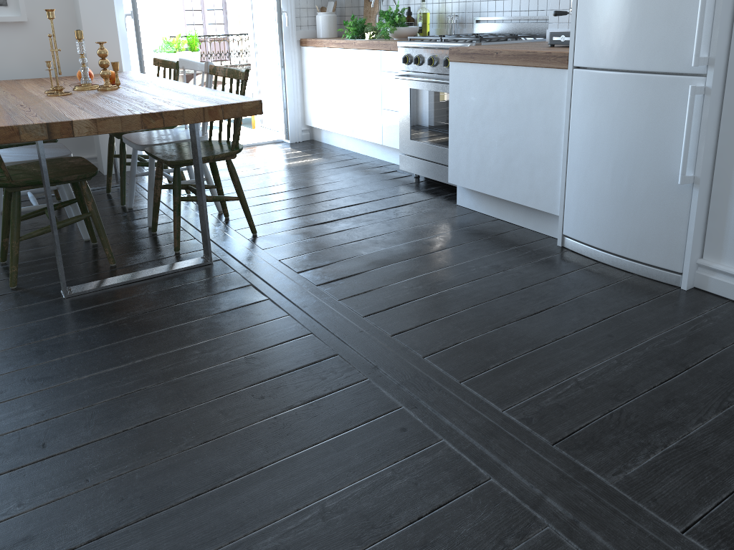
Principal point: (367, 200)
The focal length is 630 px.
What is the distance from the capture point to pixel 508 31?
404 cm

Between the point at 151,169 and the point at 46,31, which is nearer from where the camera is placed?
the point at 151,169

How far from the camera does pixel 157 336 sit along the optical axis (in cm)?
219

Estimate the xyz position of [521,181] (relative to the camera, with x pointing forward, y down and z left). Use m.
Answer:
(3.06, -0.09, -0.75)

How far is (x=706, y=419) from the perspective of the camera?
5.48 feet

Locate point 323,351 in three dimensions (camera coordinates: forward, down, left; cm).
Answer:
(206, 50, 14)

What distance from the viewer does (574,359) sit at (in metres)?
1.97

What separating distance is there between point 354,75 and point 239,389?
3.27 metres

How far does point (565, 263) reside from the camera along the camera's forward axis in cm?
272

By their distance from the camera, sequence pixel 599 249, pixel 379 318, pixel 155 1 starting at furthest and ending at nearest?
pixel 155 1 → pixel 599 249 → pixel 379 318

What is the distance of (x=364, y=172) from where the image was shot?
441 centimetres

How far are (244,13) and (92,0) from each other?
31.7 feet

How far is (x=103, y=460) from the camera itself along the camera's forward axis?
1578 mm

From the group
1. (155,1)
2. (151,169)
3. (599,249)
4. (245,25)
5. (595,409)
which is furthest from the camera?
(245,25)

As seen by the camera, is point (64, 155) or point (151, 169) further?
point (151, 169)

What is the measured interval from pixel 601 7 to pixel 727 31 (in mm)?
480

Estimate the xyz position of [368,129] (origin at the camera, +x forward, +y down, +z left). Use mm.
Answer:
(4725, -523, -8)

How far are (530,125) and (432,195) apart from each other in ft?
3.20

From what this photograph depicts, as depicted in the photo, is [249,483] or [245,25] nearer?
[249,483]

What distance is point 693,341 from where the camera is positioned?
81.0 inches

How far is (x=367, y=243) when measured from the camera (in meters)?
3.03

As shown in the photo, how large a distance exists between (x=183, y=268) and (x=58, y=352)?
2.38 feet

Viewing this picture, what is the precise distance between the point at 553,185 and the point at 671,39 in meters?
0.84
